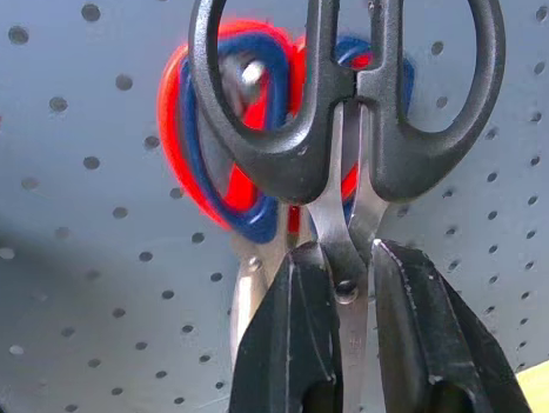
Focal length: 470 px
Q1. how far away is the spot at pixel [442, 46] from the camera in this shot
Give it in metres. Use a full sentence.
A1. In camera coordinates, the spot at pixel [442, 46] has a depth of 0.19 m.

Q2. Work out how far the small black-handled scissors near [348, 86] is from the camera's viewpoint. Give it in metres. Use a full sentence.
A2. The estimated depth of the small black-handled scissors near [348, 86] from the camera is 0.10 m.

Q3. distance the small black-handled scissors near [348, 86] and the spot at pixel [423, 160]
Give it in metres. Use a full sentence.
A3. The Euclidean distance from the small black-handled scissors near [348, 86] to the spot at pixel [423, 160] measures 0.02 m.

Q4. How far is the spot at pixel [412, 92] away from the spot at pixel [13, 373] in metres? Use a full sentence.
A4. In the real scene, the spot at pixel [412, 92] and the spot at pixel [13, 373] are separated by 0.23 m, point to point.

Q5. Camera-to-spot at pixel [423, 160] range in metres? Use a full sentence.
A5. Along the camera's viewing axis, the spot at pixel [423, 160] is 0.10 m out.

